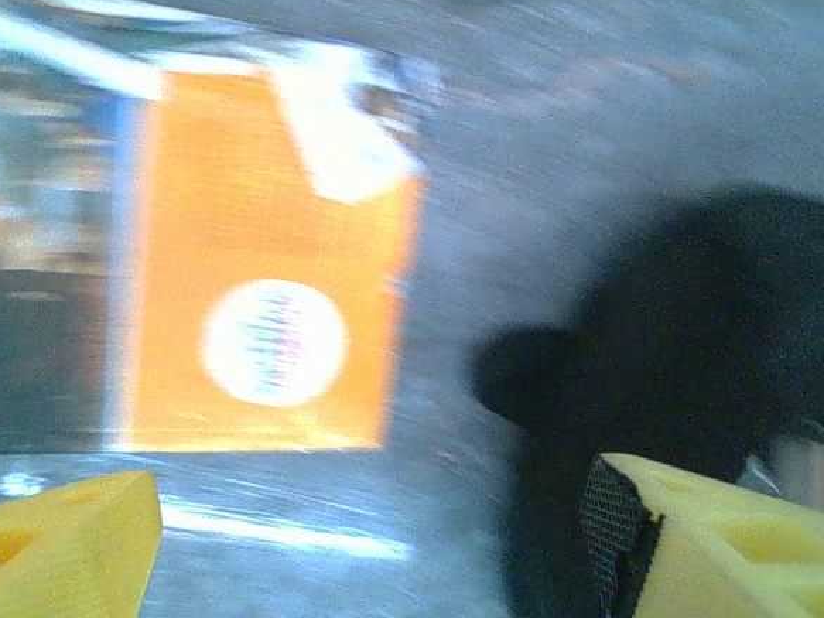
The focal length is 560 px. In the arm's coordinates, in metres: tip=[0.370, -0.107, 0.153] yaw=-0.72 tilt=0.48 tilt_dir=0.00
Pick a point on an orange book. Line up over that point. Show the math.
Orange book: pixel (218, 265)
Where the gripper would land: (253, 327)
Gap right in the image ~ -0.013 m
Gap up in the image ~ 0.025 m
Image right, in the arm's axes = (cos(yaw), sin(yaw)) = (cos(-0.72), sin(-0.72)) = (0.752, -0.659)
Image up, in the arm's axes = (-sin(yaw), cos(yaw)) = (0.659, 0.752)
Move = gap right * image right + gap up * image up = -0.013 * (0.752, -0.659) + 0.025 * (0.659, 0.752) = (0.007, 0.027) m
Goal = tip + move = (0.370, -0.107) + (0.007, 0.027) = (0.377, -0.080) m
Distance to move = sqrt(0.007**2 + 0.027**2) = 0.028 m
Lined up before moving (within 0.02 m)? 0.028 >= 0.02, so no
